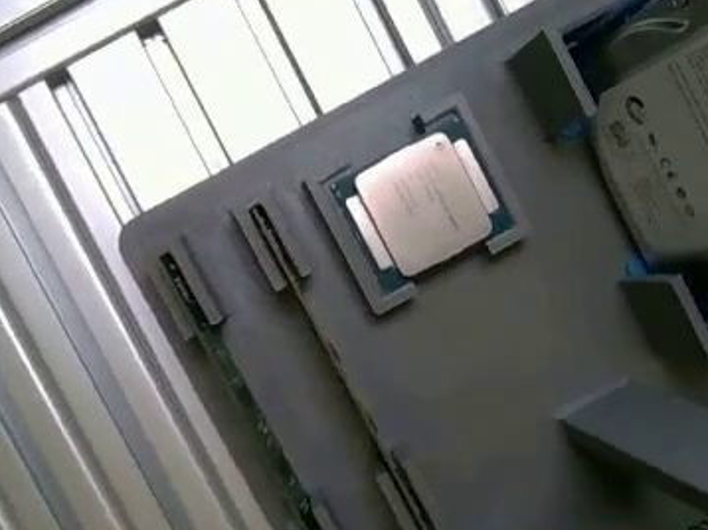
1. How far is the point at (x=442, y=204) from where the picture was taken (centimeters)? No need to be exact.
It's 29 centimetres away.
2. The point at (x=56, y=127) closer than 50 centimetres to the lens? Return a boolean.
true
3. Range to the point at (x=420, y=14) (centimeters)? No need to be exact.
Somewhere near 31 centimetres.
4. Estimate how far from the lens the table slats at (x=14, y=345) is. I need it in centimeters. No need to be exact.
The table slats at (x=14, y=345) sits about 29 centimetres away.
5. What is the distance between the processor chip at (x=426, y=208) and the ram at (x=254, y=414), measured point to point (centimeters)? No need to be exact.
It comes to 10 centimetres.
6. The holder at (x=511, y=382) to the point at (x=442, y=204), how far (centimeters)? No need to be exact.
About 7 centimetres apart.
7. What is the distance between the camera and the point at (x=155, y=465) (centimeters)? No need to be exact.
Around 30 centimetres.
